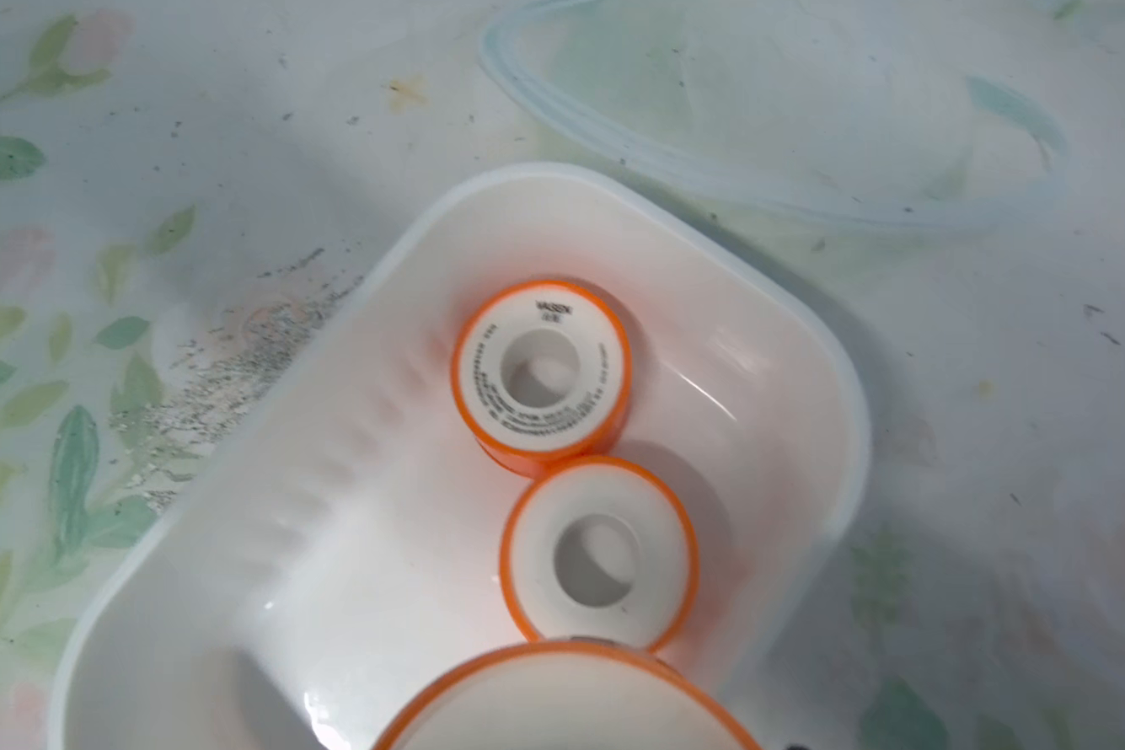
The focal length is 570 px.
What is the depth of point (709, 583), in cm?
22.2
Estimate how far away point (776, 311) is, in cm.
18.2
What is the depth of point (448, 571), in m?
0.232
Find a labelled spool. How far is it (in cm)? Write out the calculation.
Location: (543, 345)
Edge pixels: (457, 408), (628, 341)
Span in the image = sqrt((628 - 457)^2 + (408 - 341)^2) = 184 px
Physical span ≈ 7.0 cm
Distance from the camera = focal length * physical span / span in the image = 570 * 7.0 / 184 = 21.7 cm
